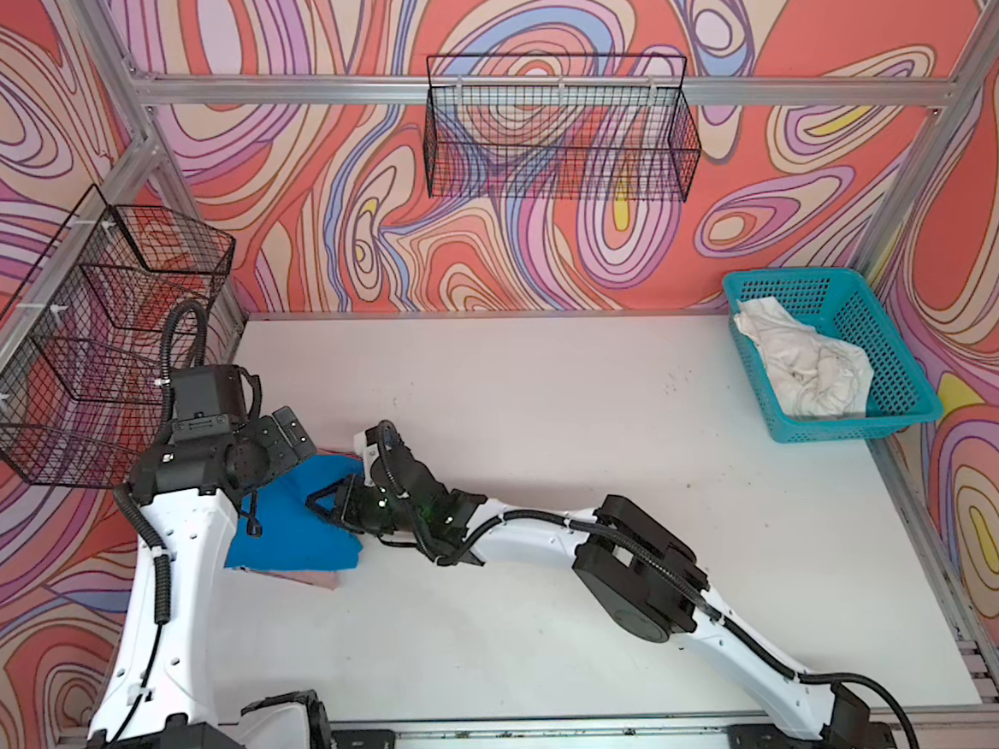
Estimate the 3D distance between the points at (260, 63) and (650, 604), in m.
0.899
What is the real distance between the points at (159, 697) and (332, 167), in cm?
85.4
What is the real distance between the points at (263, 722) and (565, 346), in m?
0.855
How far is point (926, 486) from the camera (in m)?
1.022
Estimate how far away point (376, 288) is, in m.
1.235
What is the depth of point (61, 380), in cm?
73.2
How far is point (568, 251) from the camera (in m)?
1.184
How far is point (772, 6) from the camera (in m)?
0.876
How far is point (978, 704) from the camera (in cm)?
80.4
